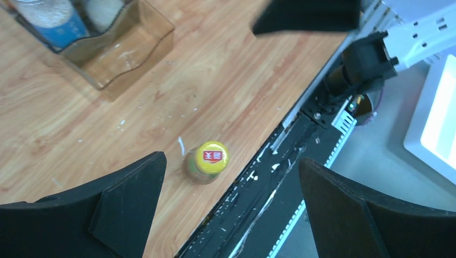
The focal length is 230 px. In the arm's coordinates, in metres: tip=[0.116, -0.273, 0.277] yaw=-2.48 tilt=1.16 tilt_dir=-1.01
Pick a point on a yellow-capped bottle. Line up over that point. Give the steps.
Yellow-capped bottle: at (208, 158)
Where the gripper would land: (214, 172)
Gap right in the image ≈ -0.007 m
Gap up in the image ≈ 0.013 m
Image right, in the arm's axes = (cos(yaw), sin(yaw)) = (cos(-2.48), sin(-2.48)) = (-0.789, -0.614)
Image up, in the arm's axes = (-sin(yaw), cos(yaw)) = (0.614, -0.789)
Move = gap right · image right + gap up · image up = -0.007 · (-0.789, -0.614) + 0.013 · (0.614, -0.789) = (0.014, -0.006) m
Target = tip + move = (0.116, -0.273) + (0.014, -0.006) = (0.130, -0.279) m
Distance to move = √(0.014² + (-0.006)²) = 0.015 m
Lined up before the move (within 0.02 m)? 0.015 < 0.02, so yes
